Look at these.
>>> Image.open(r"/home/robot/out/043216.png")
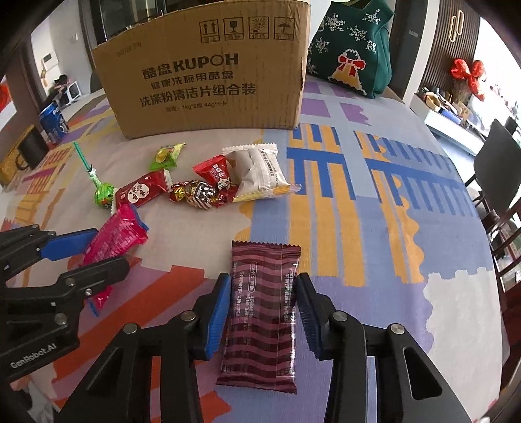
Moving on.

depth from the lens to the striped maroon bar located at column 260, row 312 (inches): 4.3
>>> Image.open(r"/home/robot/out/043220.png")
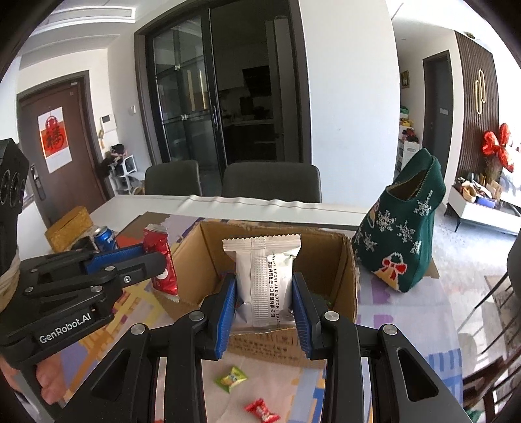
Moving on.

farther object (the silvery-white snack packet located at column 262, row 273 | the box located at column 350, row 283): box
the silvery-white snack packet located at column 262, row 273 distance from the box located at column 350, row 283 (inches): 5.7
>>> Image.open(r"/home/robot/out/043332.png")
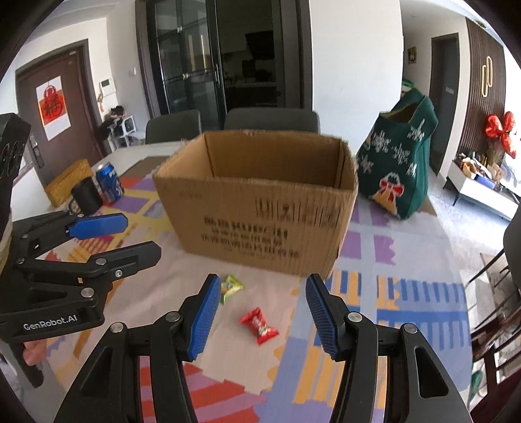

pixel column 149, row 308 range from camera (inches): 9.5
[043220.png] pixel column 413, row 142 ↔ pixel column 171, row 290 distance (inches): 143.5
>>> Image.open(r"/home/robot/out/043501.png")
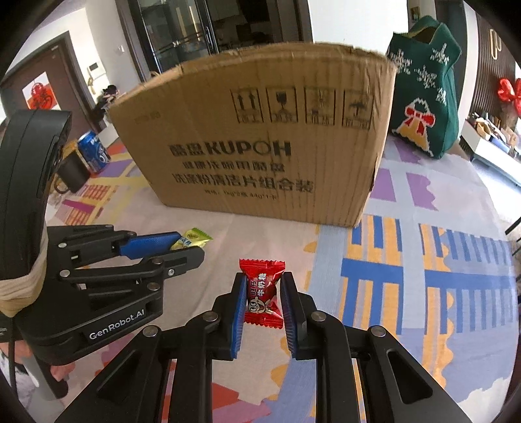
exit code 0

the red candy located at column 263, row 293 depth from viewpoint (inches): 4.3
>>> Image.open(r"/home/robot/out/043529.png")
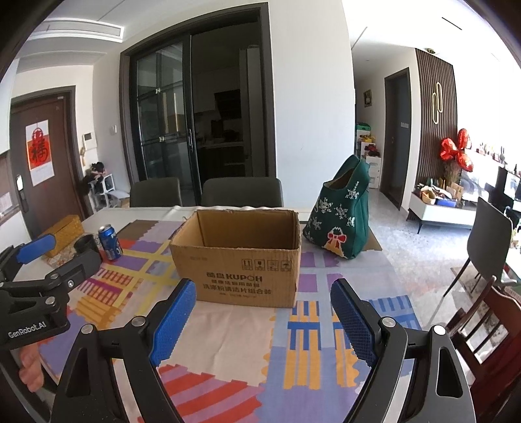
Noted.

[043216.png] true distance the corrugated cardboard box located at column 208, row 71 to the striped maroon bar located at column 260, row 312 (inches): 8.2
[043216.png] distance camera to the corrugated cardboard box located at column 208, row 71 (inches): 5.7
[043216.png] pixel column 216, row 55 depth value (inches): 5.1
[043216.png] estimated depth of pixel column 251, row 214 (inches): 6.0
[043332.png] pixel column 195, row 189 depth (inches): 8.1
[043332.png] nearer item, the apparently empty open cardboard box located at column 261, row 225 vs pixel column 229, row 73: apparently empty open cardboard box located at column 261, row 225
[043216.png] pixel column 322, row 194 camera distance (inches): 6.5
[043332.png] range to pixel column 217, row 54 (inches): 44.0
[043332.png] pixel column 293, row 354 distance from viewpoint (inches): 7.7
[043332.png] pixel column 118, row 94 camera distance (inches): 56.4
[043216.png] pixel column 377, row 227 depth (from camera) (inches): 5.8
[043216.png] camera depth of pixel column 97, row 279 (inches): 3.3
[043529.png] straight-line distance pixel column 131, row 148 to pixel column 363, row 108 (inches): 172.0
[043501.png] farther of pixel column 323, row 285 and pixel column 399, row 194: pixel column 399, row 194
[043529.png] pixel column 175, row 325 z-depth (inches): 3.4
